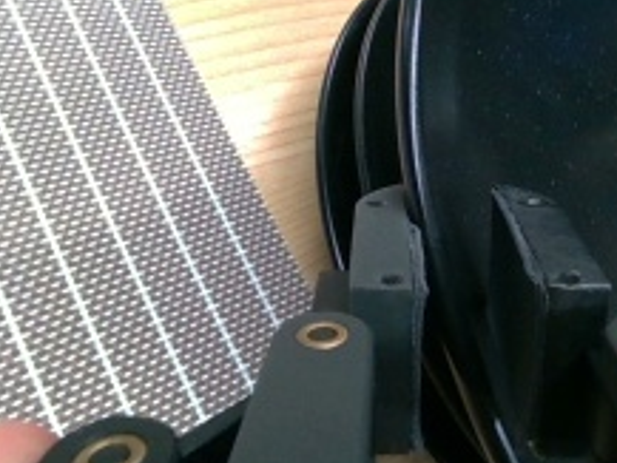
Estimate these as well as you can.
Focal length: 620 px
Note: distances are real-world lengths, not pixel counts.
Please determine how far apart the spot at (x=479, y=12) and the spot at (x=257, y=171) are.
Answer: Approximately 7.3 cm.
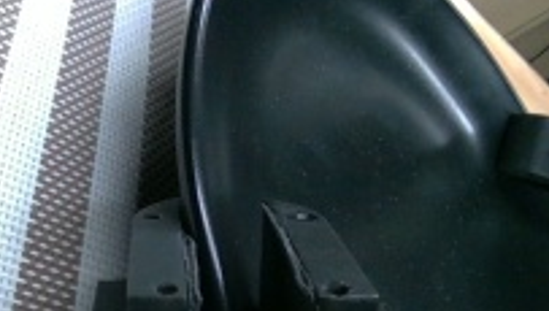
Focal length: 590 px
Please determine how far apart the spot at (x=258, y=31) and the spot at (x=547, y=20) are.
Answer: Approximately 195.8 cm.
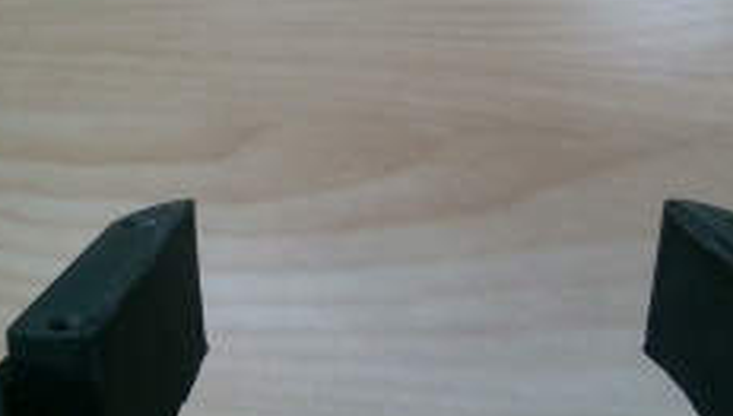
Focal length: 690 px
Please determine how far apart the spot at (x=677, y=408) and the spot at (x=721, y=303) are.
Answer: Approximately 5.8 cm.
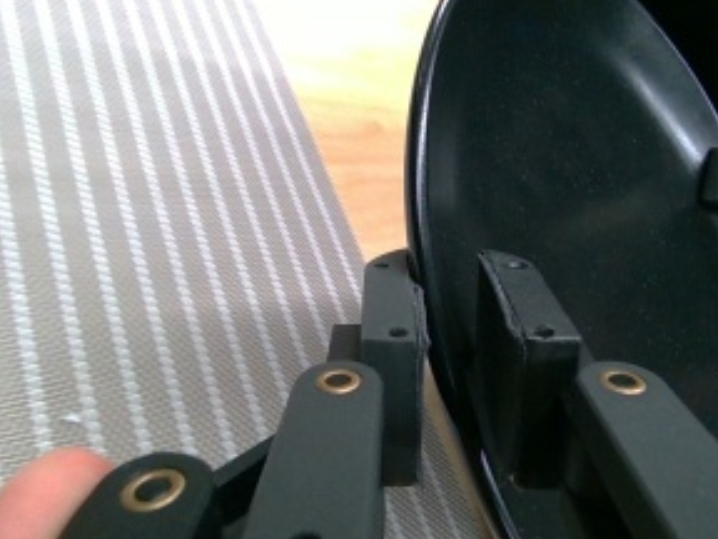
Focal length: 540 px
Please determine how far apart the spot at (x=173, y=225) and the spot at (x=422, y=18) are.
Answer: Approximately 31.2 cm.
